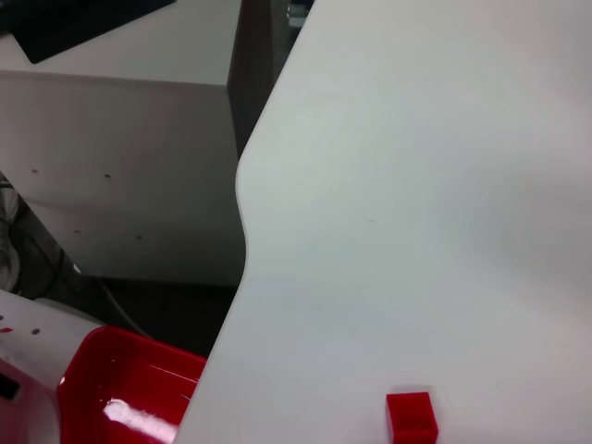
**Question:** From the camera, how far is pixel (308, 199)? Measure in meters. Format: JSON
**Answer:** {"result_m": 0.256}

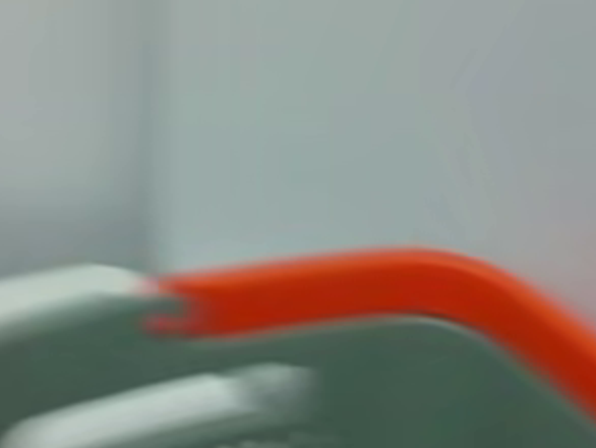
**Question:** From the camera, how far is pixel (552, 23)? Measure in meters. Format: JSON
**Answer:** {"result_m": 0.504}

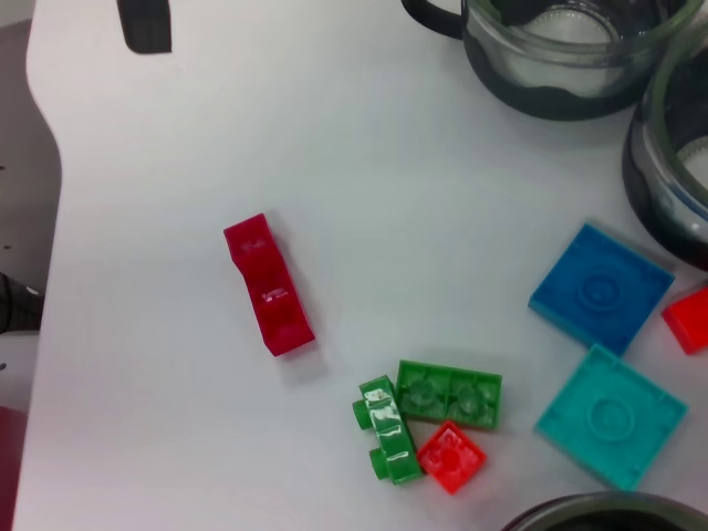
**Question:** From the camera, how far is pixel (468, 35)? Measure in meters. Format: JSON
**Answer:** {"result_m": 0.225}

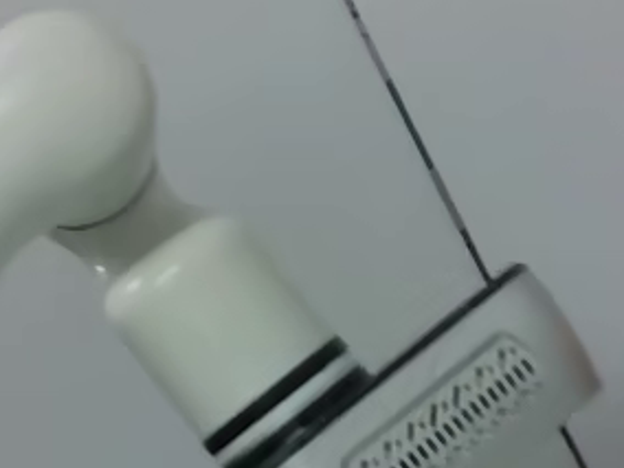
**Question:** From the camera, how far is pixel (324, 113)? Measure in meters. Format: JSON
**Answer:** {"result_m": 0.795}

